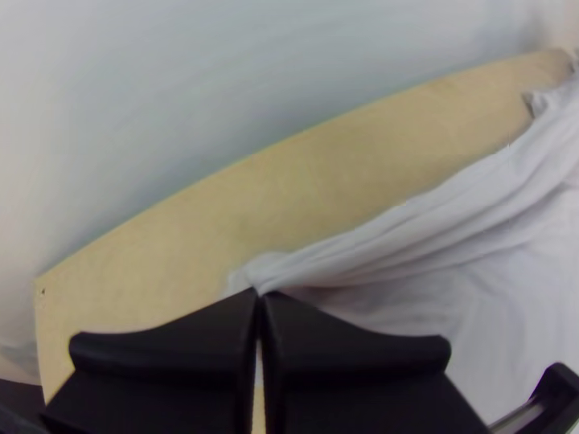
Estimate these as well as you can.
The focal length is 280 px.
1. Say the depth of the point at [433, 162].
~23.3 centimetres
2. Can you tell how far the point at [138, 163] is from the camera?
~25.0 centimetres
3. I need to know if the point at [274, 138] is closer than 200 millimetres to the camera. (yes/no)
no
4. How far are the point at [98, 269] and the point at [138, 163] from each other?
~12.3 centimetres
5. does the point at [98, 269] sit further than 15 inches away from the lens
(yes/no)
no
